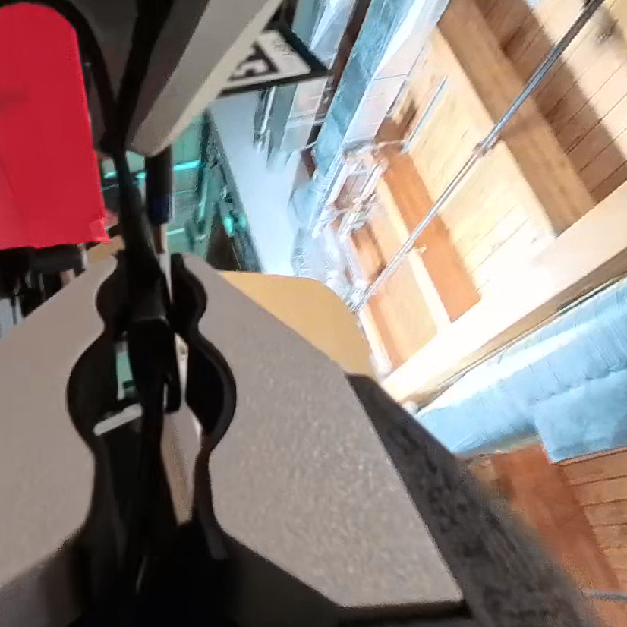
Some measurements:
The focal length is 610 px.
Prompt: What depth does the camera see the point at <426, 68> at?
Response: 4.80 m

Prompt: Please determine whether the point at <597, 537> is closer to the camera than the point at <591, 417>. (Y/N)
Response: N

Prompt: Roughly how far is the point at <209, 80> from the point at <591, 417> in the actual scene?
Response: 2.91 m

Prompt: Now find how far the point at <137, 312> is from the point at <464, 156>.
Response: 4.77 m

Prompt: How far does the point at <209, 80> lie from the point of view of this shot?
Response: 0.12 m

Prompt: Could you estimate how far the point at <464, 156> is from the camera?
Response: 4.65 m

Prompt: Camera-to-point at <552, 398> range?
Response: 2.98 m

